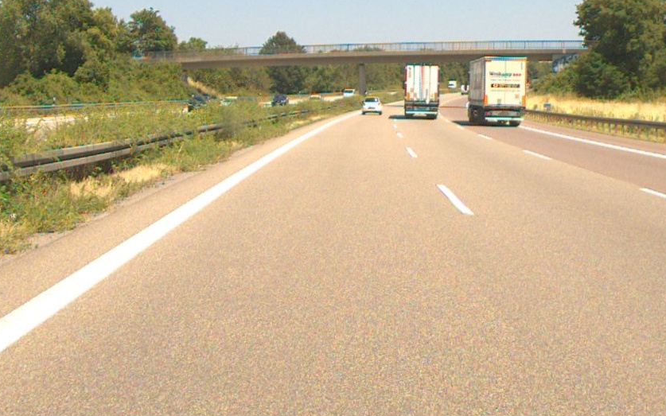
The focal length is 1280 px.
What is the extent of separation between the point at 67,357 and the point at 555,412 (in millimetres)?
2971

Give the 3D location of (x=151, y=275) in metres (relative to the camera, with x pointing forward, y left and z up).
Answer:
(11.34, 1.58, -0.56)

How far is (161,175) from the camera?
25634mm

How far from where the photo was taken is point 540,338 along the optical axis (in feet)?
28.0

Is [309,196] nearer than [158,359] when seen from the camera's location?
No

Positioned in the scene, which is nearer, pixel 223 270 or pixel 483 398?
pixel 483 398

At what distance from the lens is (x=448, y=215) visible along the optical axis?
17608mm

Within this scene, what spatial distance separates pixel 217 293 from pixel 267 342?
2.22 meters

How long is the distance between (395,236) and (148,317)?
19.7ft

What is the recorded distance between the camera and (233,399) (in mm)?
6801

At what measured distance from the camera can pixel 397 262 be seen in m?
12.4

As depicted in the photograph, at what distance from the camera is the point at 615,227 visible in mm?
16308

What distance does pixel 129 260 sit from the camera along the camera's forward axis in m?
12.4

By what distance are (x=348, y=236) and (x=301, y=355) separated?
6836 mm

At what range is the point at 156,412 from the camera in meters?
6.52

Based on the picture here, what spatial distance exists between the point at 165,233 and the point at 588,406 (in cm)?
901

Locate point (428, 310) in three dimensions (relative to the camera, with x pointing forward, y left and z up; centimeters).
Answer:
(970, -72, -73)

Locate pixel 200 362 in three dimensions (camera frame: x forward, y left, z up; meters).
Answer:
(7.72, 0.78, -0.86)

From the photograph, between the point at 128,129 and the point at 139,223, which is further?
the point at 128,129

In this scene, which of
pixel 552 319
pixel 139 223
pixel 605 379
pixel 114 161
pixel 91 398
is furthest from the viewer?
pixel 114 161

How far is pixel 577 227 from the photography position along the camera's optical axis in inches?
639

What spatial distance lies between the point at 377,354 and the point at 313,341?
0.52 m

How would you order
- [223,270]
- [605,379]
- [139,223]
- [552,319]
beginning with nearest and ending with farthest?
[605,379] < [552,319] < [223,270] < [139,223]
